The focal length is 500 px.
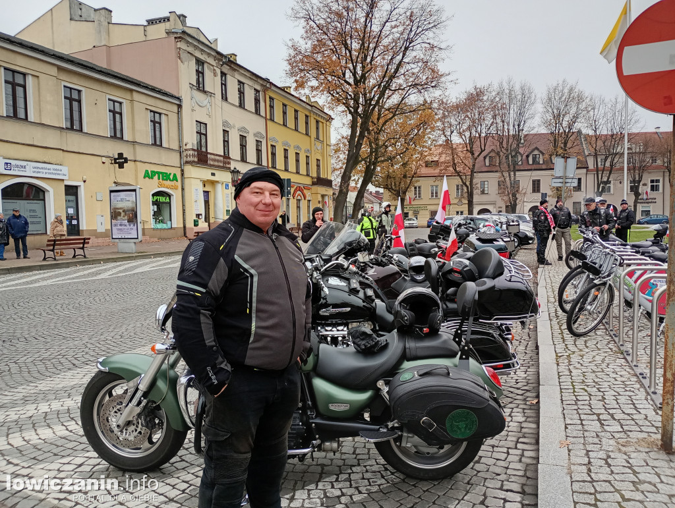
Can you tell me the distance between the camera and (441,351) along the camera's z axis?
117 inches

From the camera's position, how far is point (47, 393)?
461cm

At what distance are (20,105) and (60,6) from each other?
14287 millimetres

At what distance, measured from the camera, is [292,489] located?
297 centimetres

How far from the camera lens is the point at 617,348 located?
560cm

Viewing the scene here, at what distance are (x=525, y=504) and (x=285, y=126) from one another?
4524 cm

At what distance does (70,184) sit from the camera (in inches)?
919

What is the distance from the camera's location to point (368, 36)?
23.0 m

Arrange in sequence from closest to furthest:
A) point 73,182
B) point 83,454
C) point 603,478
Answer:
point 603,478 → point 83,454 → point 73,182

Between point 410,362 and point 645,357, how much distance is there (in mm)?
3581

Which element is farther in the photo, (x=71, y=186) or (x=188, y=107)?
(x=188, y=107)

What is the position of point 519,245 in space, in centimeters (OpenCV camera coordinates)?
(655, -31, 1786)

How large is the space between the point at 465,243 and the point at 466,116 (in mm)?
39605

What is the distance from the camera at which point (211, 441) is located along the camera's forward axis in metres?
2.12

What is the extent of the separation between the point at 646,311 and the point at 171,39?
32.0 metres

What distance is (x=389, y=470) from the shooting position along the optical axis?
10.5ft

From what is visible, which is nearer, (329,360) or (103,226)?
(329,360)

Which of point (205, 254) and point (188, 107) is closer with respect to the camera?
point (205, 254)

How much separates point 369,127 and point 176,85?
1348 cm

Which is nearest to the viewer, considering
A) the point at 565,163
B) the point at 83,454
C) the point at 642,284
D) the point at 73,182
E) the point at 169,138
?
the point at 83,454

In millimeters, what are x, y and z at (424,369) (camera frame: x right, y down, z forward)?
(490, 651, 2777)

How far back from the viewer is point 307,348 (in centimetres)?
238

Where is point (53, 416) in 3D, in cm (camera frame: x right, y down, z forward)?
(-235, 134, 410)
